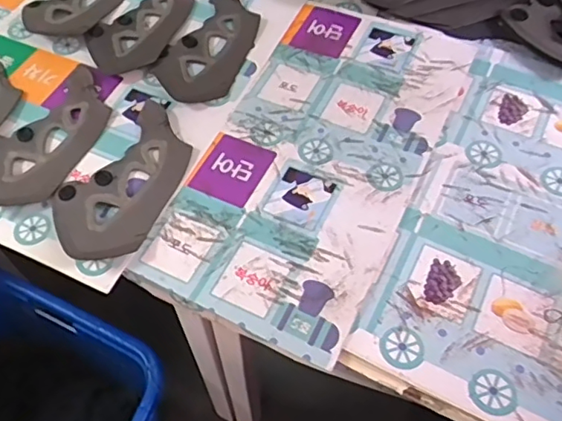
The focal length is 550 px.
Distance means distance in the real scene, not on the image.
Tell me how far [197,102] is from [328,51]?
0.197 m

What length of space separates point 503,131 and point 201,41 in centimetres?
41.1

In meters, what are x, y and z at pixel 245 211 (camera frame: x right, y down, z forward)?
(-0.039, 0.002, 0.602)

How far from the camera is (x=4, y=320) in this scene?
42.96 inches

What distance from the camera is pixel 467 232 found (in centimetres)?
60.2

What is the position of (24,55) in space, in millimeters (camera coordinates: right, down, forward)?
(-358, -216, 749)

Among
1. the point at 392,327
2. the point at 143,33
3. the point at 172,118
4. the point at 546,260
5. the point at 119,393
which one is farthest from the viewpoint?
the point at 119,393

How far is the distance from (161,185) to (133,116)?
0.119 m

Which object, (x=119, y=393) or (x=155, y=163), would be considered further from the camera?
(x=119, y=393)

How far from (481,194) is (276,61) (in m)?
0.316

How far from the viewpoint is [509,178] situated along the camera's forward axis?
64.6cm

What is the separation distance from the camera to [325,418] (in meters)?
1.187

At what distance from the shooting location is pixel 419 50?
0.753m

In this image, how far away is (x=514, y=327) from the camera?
0.544 meters

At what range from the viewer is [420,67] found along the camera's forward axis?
0.734 metres

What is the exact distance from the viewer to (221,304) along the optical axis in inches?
21.23

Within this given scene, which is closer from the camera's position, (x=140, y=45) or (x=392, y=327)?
(x=392, y=327)

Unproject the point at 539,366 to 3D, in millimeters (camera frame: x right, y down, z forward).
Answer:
(239, 144, 522)

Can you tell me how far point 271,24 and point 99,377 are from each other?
79.2 cm

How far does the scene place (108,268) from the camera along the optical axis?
0.563 m

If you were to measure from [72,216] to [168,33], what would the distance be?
12.59 inches

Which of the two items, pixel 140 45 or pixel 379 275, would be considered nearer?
pixel 379 275

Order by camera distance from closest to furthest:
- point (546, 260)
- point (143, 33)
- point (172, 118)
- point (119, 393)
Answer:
1. point (546, 260)
2. point (172, 118)
3. point (143, 33)
4. point (119, 393)
